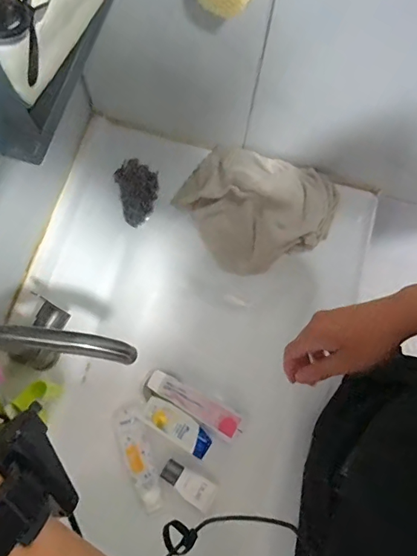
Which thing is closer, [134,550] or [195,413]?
[134,550]

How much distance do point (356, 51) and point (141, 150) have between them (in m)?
0.365

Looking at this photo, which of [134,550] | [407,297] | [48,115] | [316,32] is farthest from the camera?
[134,550]

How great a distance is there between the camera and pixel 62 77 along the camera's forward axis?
368 mm

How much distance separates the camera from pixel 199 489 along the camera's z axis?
707mm

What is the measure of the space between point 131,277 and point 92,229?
0.347 ft

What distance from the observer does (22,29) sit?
353 millimetres

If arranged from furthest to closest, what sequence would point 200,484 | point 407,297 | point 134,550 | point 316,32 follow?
1. point 200,484
2. point 134,550
3. point 316,32
4. point 407,297

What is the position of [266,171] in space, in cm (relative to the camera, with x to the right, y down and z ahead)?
(9.4, -17.3, 71.7)

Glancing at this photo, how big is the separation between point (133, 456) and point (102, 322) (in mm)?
233

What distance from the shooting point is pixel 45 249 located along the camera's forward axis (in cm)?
71.8

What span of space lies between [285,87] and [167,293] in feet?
1.274

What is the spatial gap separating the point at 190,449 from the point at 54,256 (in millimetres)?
391

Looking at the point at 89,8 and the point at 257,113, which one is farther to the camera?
the point at 257,113

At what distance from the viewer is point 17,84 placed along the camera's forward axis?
345 mm

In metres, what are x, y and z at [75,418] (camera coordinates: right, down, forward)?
(-0.218, 0.231, 0.722)

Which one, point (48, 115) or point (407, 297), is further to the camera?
point (407, 297)

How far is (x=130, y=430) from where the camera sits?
745 mm

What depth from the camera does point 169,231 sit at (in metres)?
0.780

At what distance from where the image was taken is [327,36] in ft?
1.699

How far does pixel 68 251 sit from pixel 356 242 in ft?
1.598

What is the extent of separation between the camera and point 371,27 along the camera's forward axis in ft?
1.602

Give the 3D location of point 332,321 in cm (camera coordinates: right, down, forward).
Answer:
(13.6, 4.7, 48.1)
